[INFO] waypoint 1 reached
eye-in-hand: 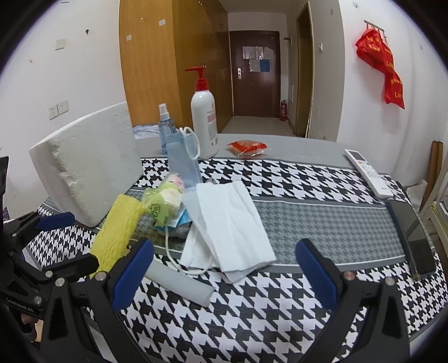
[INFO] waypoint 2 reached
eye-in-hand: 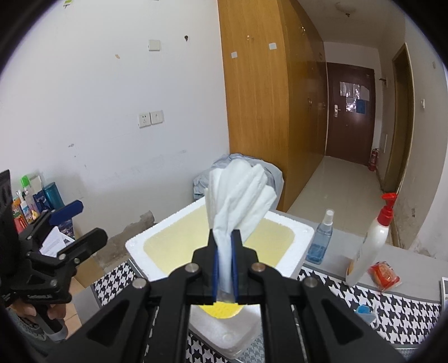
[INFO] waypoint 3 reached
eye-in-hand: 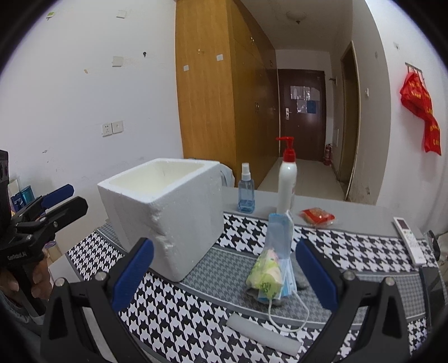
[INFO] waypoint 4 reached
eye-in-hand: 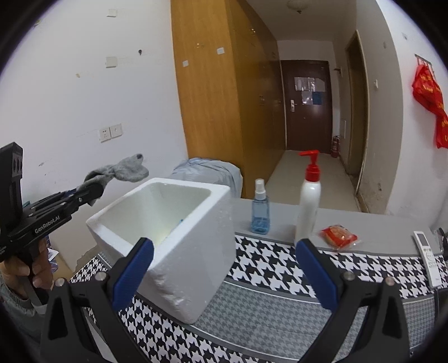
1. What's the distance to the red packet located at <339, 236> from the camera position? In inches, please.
about 11.7 in
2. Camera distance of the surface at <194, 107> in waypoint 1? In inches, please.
about 11.8 in
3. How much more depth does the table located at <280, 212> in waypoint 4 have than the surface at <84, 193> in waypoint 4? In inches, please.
about 11.2 in
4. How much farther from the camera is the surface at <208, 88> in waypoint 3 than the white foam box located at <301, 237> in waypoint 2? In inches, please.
44.7 in
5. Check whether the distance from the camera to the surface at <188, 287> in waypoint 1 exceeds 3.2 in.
yes
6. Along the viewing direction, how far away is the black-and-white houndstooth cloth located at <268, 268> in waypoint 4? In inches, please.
about 11.5 in
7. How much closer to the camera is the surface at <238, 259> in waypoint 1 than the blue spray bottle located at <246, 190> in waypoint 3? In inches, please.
10.5 in
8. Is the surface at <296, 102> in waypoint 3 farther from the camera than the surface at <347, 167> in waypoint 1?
yes
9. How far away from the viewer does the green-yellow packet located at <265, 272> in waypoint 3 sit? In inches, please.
about 7.8 in
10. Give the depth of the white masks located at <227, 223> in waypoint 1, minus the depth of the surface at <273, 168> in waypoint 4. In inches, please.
-93.2 in
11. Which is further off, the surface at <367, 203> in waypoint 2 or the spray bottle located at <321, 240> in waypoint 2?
the surface at <367, 203> in waypoint 2
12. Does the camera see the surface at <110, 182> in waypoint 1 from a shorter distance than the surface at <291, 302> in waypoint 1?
no
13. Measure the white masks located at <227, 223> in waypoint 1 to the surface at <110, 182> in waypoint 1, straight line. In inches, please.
about 8.3 in
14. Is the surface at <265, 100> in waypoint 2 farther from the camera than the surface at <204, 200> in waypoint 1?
yes
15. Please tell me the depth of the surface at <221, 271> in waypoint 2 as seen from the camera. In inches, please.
about 3.7 in
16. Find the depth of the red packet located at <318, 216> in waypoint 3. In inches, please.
about 14.3 in
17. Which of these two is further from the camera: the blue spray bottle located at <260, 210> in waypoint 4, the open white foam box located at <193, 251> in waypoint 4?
the blue spray bottle
